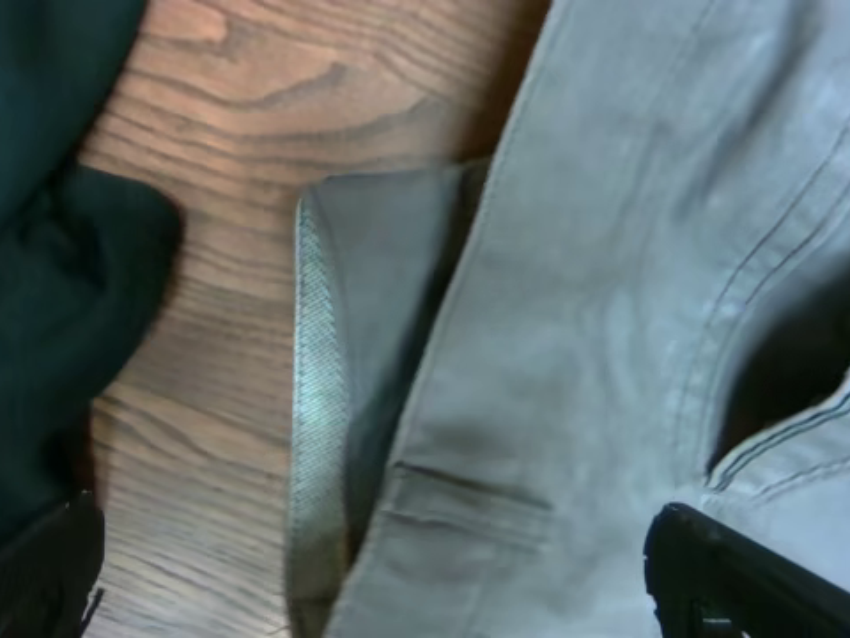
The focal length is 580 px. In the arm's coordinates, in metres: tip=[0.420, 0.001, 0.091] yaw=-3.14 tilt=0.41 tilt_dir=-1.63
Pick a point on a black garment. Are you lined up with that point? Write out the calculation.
Black garment: pixel (20, 263)
Spot straight below the gripper: (368, 413)
Error right in the picture ~ -0.095 m
Error up in the picture ~ 0.046 m
Picture right, in the arm's axes = (cos(yaw), sin(yaw)) = (cos(-3.14), sin(-3.14)) = (-1.000, -0.002)
Picture up, in the arm's axes = (-sin(yaw), cos(yaw)) = (0.002, -1.000)
Move = error right * picture right + error up * picture up = -0.095 * (-1.000, -0.002) + 0.046 * (0.002, -1.000) = (0.095, -0.046) m
New position = tip + move = (0.420, 0.001) + (0.095, -0.046) = (0.515, -0.045) m
Length of the move = sqrt(0.095**2 + (-0.046)**2) = 0.106 m
Lined up (within 0.02 m)? 0.106 >= 0.02, so no
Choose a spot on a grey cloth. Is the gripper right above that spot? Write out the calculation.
Grey cloth: pixel (682, 351)
Spot straight below the gripper: (368, 413)
Error right in the picture ~ 0.103 m
Error up in the picture ~ 0.021 m
Picture right, in the arm's axes = (cos(yaw), sin(yaw)) = (cos(-3.14), sin(-3.14)) = (-1.000, -0.002)
Picture up, in the arm's axes = (-sin(yaw), cos(yaw)) = (0.002, -1.000)
Move = error right * picture right + error up * picture up = 0.103 * (-1.000, -0.002) + 0.021 * (0.002, -1.000) = (-0.103, -0.021) m
New position = tip + move = (0.420, 0.001) + (-0.103, -0.021) = (0.317, -0.020) m
Length of the move = sqrt((-0.103)**2 + (-0.021)**2) = 0.105 m
Lined up (within 0.02 m)? 0.105 >= 0.02, so no
